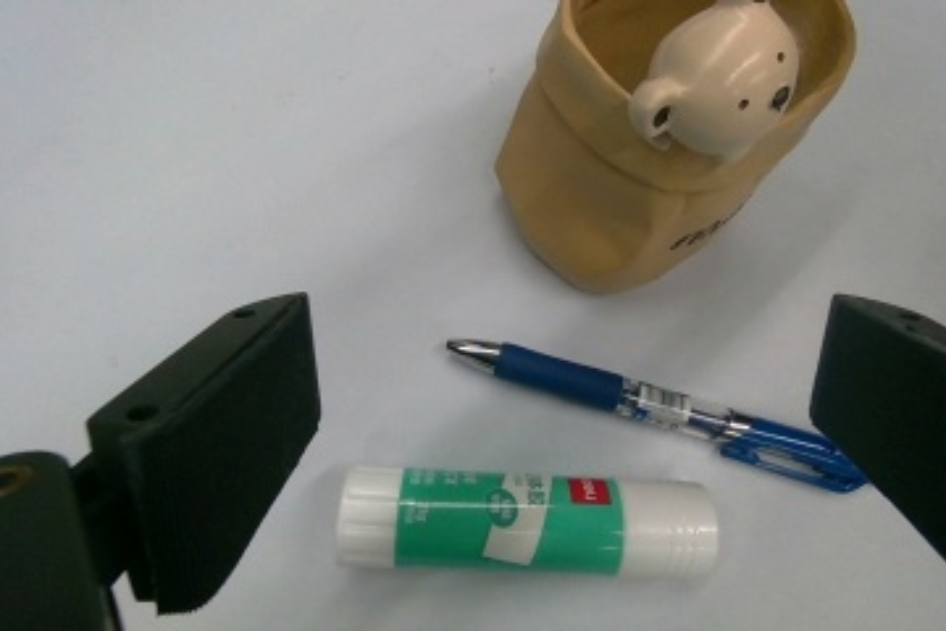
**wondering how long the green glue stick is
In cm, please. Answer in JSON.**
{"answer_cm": 9.4}

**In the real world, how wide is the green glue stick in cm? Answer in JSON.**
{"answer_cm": 2.3}

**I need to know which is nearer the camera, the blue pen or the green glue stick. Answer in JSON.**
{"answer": "green glue stick"}

